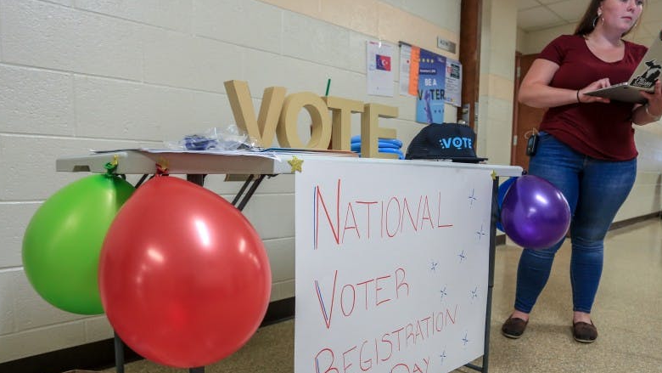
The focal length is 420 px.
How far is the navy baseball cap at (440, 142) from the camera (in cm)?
130.0
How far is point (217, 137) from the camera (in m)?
0.869
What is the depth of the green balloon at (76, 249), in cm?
69.7
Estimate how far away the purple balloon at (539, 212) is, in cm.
122.5
